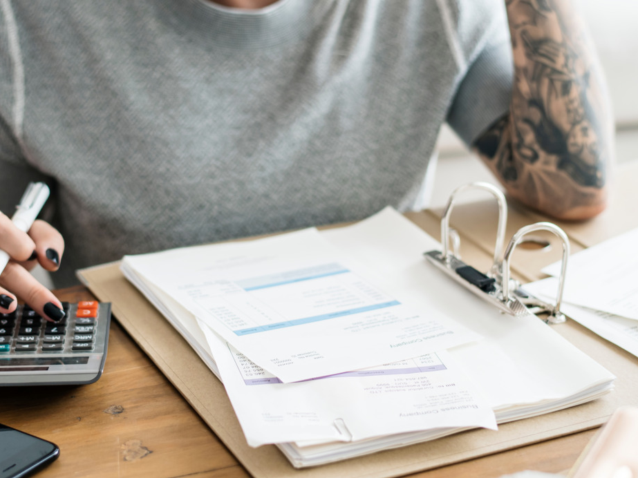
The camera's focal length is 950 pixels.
If I'm looking through this camera, how far away is the metal binder ring near 560,278? In cm, please. Answer in a sentence.
Answer: I'd estimate 70.1 cm.
If I'm looking through this camera, how far away is the calculator near 26,346? In cm, please. Answer in a sentence.
Answer: I'd estimate 64.6 cm.
If I'm looking through this camera, how far away is the white pen near 22,224? In cm, please. Answer in a sentence.
Answer: I'd estimate 73.5 cm.
